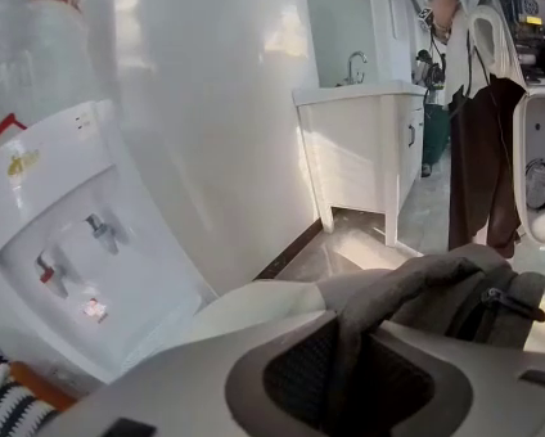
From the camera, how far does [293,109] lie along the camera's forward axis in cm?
84.6

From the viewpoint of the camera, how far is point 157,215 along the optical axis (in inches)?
12.99

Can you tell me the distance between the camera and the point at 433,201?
1025 millimetres

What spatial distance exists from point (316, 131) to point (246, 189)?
43.0 centimetres

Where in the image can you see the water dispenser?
(70, 246)

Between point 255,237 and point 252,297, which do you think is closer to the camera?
point 252,297

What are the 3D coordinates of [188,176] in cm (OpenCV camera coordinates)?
(-26.9, -12.9, 62.2)

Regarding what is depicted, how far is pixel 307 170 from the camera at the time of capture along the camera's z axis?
0.99 meters

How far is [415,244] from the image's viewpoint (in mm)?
795

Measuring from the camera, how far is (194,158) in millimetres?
623

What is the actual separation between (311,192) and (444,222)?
2.679 ft

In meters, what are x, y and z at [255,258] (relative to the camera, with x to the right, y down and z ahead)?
(-0.079, 0.175, 0.861)

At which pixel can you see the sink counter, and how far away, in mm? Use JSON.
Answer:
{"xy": [359, 135], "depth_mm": 718}

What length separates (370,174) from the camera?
769 mm

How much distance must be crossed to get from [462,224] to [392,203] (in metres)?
0.33

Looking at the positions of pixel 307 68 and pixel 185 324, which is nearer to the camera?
pixel 185 324

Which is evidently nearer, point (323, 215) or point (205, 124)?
point (205, 124)

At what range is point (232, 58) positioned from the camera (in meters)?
0.60

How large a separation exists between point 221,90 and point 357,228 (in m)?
0.95
